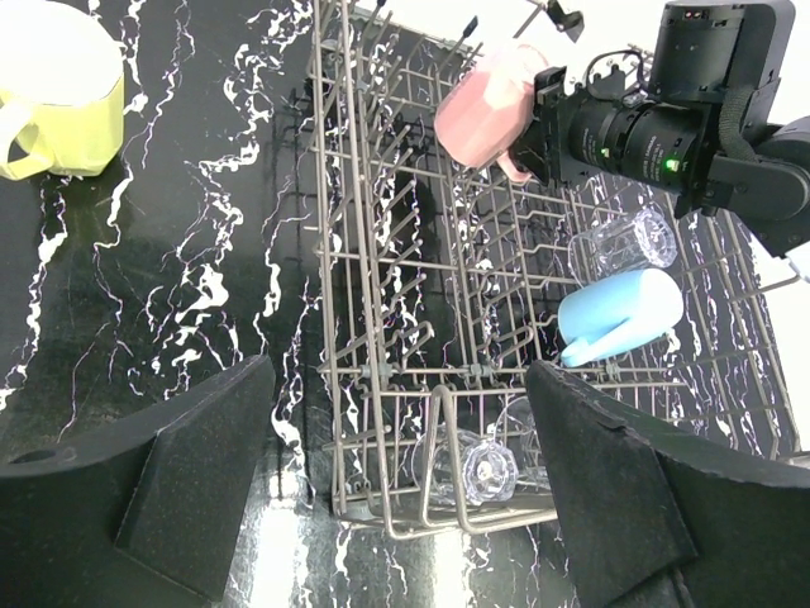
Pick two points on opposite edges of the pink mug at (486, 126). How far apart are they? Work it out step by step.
True size ≈ 10.5 cm
Endpoints: (480, 168), (497, 50)
Size in the image = √((497 - 480)² + (168 - 50)²) = 119 px
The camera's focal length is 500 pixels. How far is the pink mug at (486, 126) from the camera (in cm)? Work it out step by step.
Distance from the camera = focal length · true size / size in the image = 500 · 10.5 / 119 = 44.1 cm
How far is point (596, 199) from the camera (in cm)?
71.0
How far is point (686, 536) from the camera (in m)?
0.068
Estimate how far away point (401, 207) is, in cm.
55.6
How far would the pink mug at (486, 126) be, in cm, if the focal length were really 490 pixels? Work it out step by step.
Distance from the camera = focal length · true size / size in the image = 490 · 10.5 / 119 = 43.2 cm
